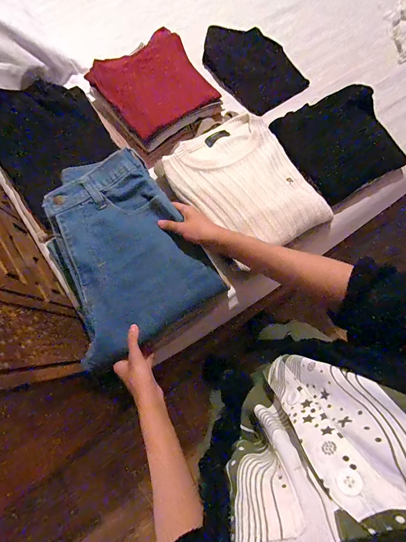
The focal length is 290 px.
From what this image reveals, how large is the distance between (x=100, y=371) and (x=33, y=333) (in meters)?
0.109

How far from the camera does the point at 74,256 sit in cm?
44.8

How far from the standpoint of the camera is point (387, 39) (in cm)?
73.8

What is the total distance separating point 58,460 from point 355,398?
32.6 cm

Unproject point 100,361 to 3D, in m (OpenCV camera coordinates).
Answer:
(-0.155, 0.136, 0.431)

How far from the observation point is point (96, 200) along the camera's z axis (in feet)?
1.538

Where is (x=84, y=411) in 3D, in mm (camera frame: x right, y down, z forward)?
(-158, 189, 385)

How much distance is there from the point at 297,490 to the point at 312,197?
491 mm

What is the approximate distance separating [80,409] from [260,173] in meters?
0.492

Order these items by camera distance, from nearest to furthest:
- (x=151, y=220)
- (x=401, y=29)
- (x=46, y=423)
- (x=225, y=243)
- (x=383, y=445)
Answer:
(x=383, y=445) < (x=46, y=423) < (x=225, y=243) < (x=151, y=220) < (x=401, y=29)

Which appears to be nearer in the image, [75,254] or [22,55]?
[75,254]

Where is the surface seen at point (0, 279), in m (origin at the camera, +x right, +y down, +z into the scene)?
(-0.290, 0.012, 0.410)

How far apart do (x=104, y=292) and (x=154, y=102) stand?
0.444 meters

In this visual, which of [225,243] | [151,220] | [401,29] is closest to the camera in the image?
[225,243]

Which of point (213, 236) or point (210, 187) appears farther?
point (210, 187)

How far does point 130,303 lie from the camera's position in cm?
46.0

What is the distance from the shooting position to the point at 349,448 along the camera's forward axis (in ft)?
0.618

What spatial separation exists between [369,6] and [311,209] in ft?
2.235

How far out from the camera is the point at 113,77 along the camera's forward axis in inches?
24.62

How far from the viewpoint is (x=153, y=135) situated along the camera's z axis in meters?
0.631

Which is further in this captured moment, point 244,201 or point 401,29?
point 401,29

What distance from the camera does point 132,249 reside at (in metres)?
0.470

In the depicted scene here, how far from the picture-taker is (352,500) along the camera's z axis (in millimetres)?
169
